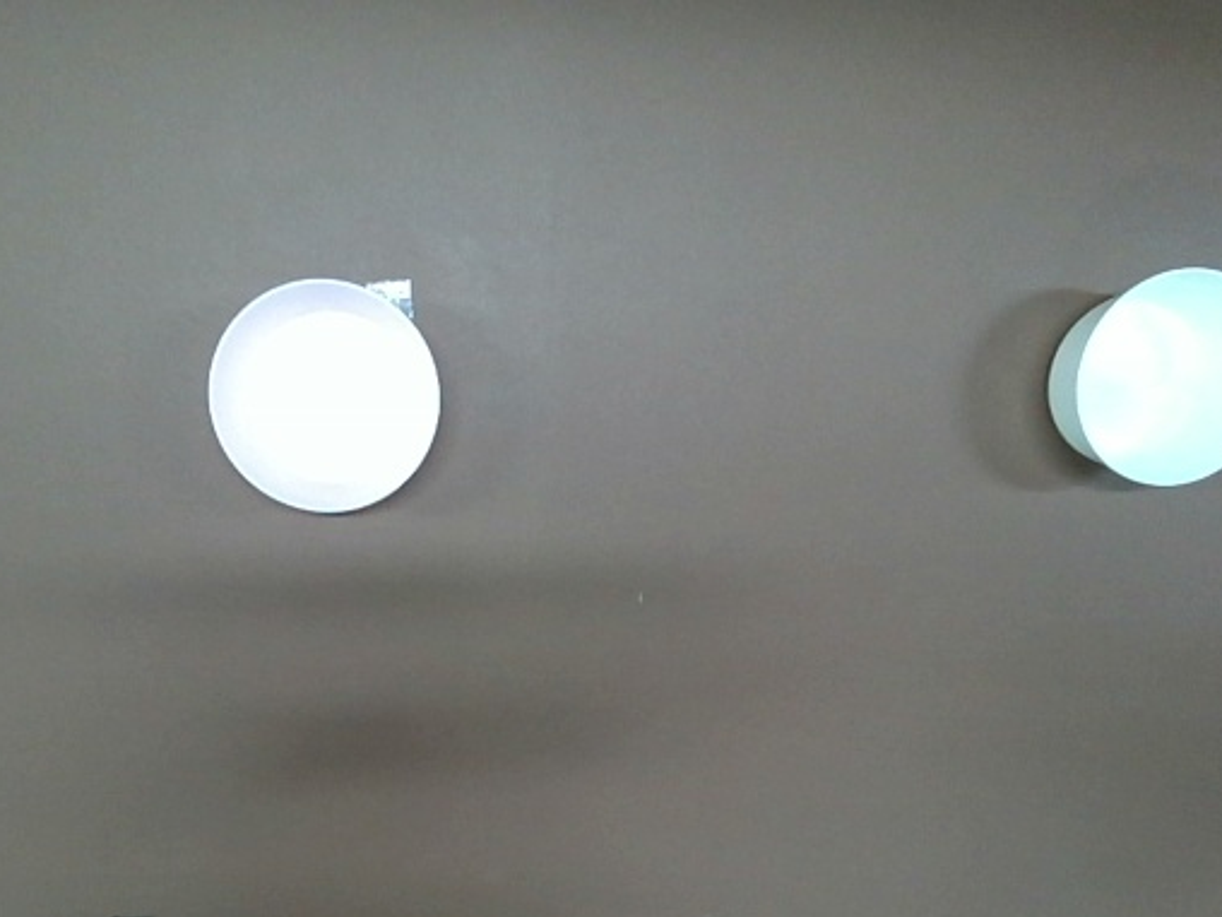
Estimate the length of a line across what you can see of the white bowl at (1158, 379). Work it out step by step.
Real size ≈ 11.9 cm
Edge pixels: (1152, 277), (1152, 484)
Size in pixels = 484 - 277 = 207 px
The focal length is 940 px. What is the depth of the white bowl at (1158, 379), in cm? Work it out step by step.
Depth = focal length · real size / size in pixels = 940 · 11.9 / 207 = 54.0 cm
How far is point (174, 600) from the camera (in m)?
0.543
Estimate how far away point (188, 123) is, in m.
0.494
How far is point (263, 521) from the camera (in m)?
0.538
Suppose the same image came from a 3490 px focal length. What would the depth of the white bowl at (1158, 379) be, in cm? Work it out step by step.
Depth = focal length · real size / size in pixels = 3490 · 11.9 / 207 = 200.6 cm
